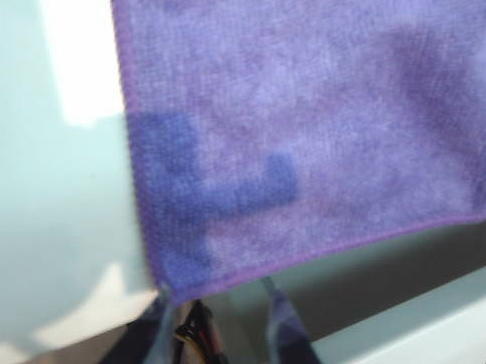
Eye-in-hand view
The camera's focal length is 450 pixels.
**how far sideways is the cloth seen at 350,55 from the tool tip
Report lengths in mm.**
39 mm to the right

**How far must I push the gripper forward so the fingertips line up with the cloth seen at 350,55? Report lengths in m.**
roughly 0.093 m

